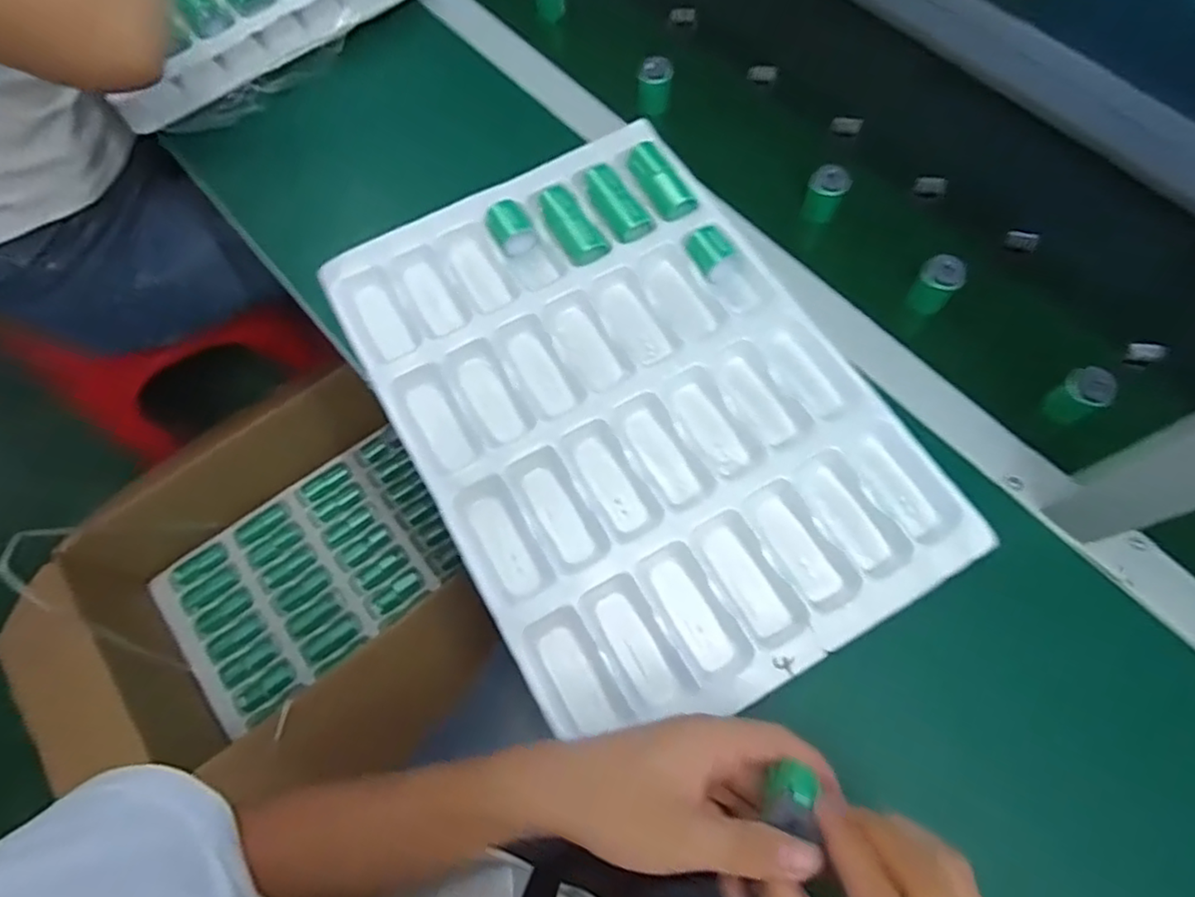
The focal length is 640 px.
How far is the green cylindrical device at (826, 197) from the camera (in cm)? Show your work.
Edges: (840, 165), (807, 221)
Real size ≈ 5.6 cm
Size in the image = √((840 - 807)² + (221 - 165)²) = 65 px
Distance from the camera = focal length × real size / size in the image = 640 × 5.6 / 65 = 55.1 cm
